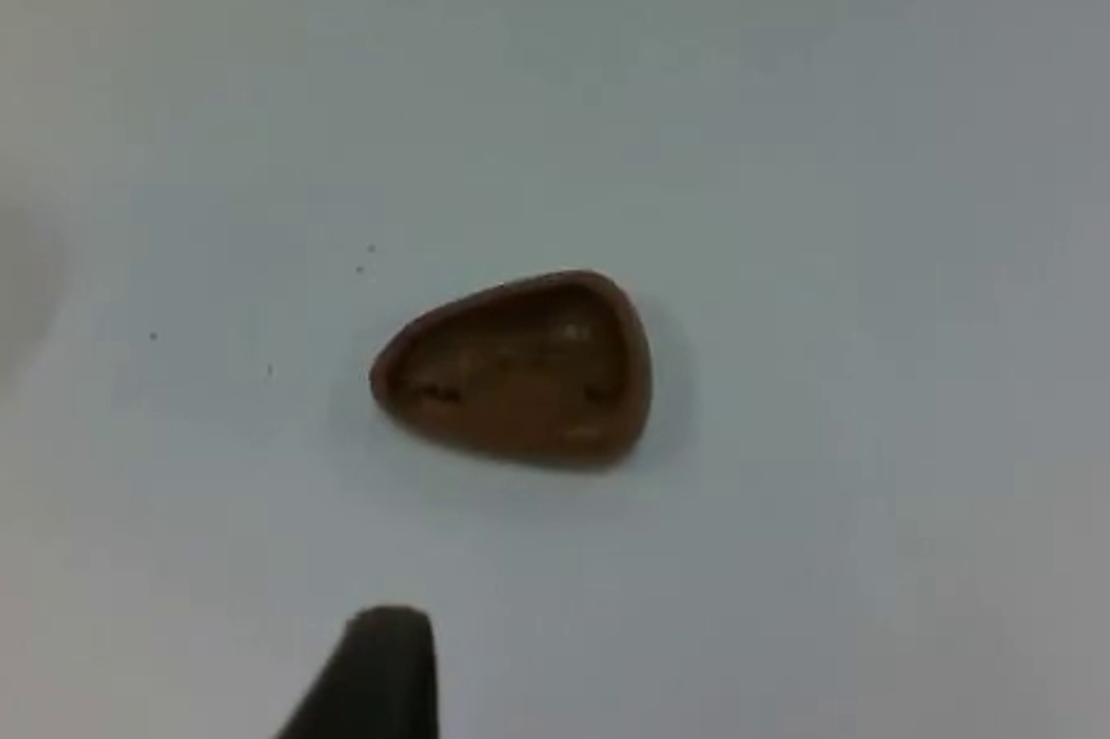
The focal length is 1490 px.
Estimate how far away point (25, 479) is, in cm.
50.5
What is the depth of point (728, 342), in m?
0.538
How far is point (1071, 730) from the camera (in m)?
0.438
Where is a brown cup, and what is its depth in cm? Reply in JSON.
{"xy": [519, 371], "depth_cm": 51.3}
